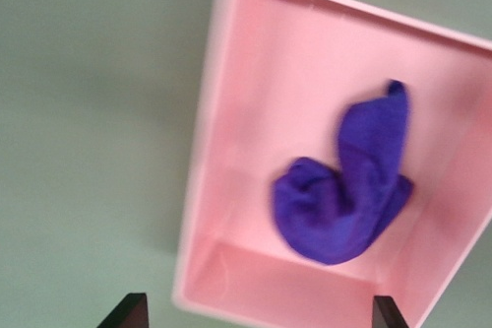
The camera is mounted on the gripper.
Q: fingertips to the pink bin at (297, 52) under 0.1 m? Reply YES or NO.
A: NO.
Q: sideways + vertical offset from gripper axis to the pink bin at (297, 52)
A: Right by 0.020 m; up by 0.141 m.
